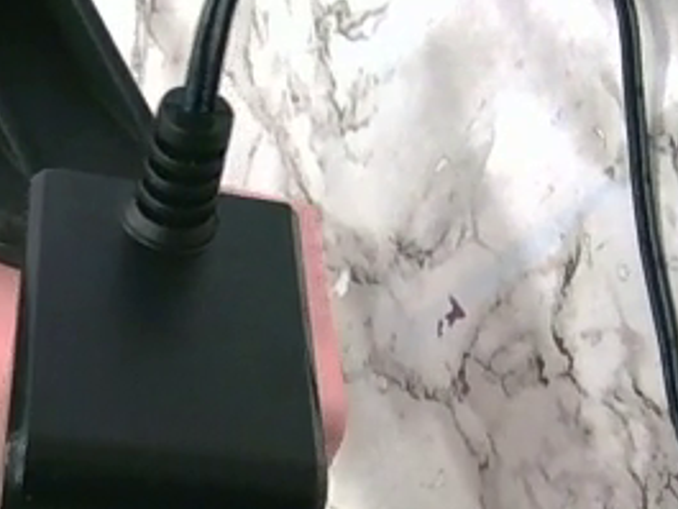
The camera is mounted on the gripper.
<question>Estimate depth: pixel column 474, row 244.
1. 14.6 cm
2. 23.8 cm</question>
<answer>2. 23.8 cm</answer>
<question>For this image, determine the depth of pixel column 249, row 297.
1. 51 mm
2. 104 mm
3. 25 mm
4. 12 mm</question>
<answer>2. 104 mm</answer>
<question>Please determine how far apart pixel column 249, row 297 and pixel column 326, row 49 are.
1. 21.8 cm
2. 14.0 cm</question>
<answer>1. 21.8 cm</answer>
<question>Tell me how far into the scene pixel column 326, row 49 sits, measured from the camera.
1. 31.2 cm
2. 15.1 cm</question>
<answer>1. 31.2 cm</answer>
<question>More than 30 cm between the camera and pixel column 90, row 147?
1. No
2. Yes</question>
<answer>1. No</answer>
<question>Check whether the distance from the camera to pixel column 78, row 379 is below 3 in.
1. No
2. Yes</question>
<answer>1. No</answer>
